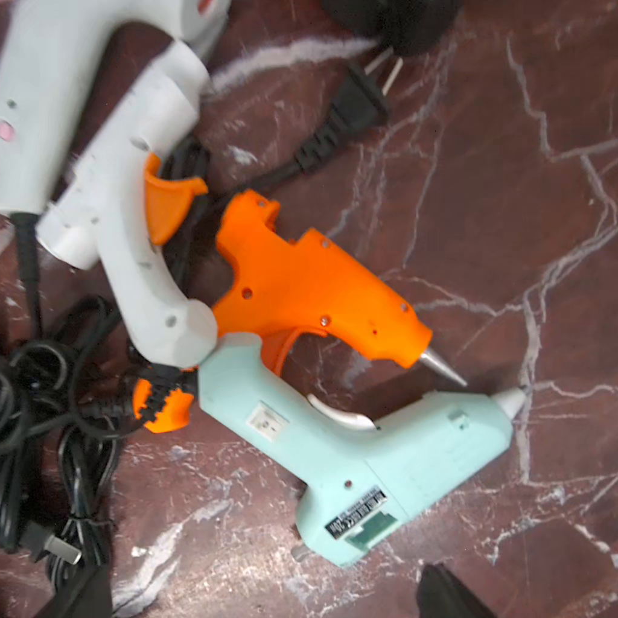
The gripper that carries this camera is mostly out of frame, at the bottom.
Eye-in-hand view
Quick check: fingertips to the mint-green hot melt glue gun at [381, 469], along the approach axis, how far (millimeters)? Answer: 73mm
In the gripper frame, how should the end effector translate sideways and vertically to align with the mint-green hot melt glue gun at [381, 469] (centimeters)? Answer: right by 5.0cm, down by 2.9cm
